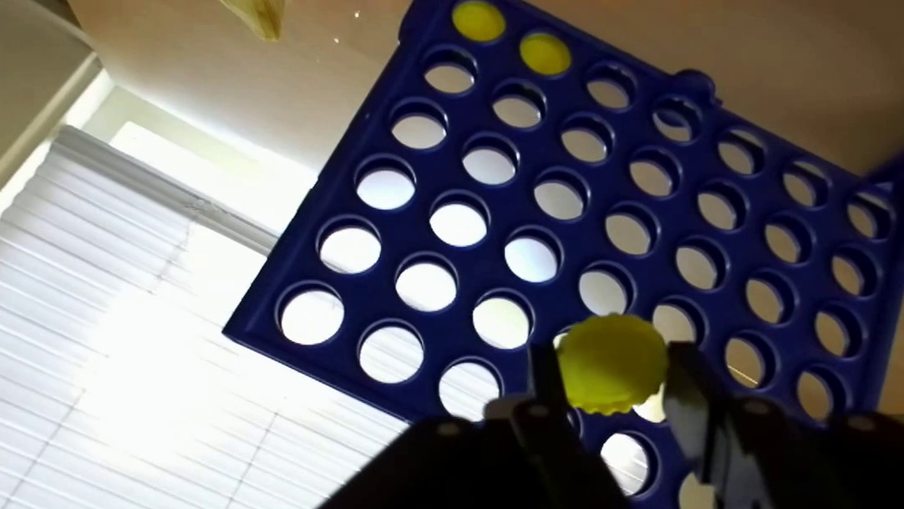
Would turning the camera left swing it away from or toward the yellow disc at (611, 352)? Away from.
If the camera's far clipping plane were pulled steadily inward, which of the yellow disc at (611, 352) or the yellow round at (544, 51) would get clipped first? The yellow round.
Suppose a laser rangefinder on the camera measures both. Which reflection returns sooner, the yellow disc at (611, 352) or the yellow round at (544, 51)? The yellow disc.
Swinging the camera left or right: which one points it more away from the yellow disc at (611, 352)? Left.
